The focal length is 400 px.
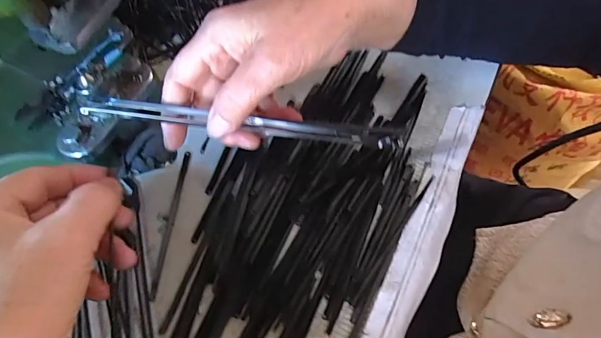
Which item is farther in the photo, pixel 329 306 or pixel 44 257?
pixel 329 306

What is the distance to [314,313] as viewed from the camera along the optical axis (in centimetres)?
23.2

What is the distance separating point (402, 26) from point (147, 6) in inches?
8.39

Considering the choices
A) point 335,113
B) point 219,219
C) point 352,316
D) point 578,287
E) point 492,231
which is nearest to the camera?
point 578,287

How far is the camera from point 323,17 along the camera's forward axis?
21.4cm

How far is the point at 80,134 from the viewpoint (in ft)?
0.811

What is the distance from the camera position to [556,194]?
1.409 ft

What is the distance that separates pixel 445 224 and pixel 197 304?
160 millimetres

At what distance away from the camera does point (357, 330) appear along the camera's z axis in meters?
0.224

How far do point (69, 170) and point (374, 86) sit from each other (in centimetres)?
21.1

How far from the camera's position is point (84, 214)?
0.584 feet

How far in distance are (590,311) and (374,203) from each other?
121mm

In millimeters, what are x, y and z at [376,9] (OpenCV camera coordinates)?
(44, -91, 228)

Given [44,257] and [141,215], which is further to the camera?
[141,215]

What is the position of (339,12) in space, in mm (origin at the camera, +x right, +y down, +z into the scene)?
(21, -85, 218)

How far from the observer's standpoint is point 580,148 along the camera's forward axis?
0.582 m

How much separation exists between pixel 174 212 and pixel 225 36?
0.118 metres

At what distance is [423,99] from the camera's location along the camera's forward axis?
0.298m

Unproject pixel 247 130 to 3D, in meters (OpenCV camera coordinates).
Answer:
(-0.032, -0.023, 0.241)

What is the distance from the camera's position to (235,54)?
0.738 ft

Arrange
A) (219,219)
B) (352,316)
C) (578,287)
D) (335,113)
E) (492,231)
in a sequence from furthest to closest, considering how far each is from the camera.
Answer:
(492,231)
(335,113)
(219,219)
(352,316)
(578,287)

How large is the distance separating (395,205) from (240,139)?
0.353ft

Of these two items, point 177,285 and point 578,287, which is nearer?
point 578,287
